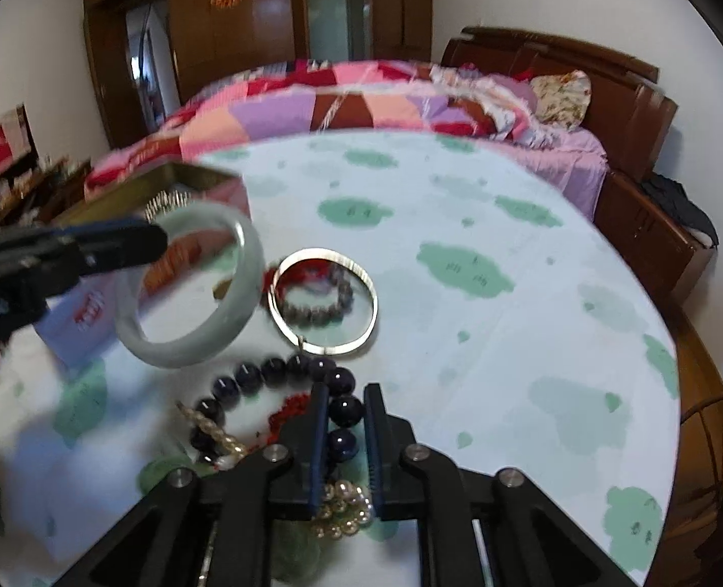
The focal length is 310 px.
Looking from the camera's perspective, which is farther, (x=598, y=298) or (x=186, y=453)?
(x=598, y=298)

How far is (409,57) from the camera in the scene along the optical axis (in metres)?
2.609

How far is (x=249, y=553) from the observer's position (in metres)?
0.041

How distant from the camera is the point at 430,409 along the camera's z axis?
137 mm

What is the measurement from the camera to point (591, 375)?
14.0cm

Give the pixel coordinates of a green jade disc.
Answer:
(296,552)

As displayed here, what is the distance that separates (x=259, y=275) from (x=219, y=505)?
77 millimetres

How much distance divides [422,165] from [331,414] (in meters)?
0.300

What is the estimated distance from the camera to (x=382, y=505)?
62mm

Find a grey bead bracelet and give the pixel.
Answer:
(319,308)

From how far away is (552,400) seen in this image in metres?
0.134

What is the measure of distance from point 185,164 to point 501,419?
13.75 inches

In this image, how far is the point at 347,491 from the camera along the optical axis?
10.2 centimetres

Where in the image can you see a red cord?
(291, 407)

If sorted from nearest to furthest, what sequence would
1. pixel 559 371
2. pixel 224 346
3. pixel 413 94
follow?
pixel 224 346 → pixel 559 371 → pixel 413 94

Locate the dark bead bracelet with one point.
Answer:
[270,372]

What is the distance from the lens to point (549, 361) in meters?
0.152

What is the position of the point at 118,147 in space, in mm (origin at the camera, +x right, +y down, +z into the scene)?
(-2586, -1664, 2323)

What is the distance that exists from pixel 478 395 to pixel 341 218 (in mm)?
177

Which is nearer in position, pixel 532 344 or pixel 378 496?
pixel 378 496

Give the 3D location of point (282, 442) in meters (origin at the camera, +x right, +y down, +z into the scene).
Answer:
(-0.023, 0.044, 0.083)
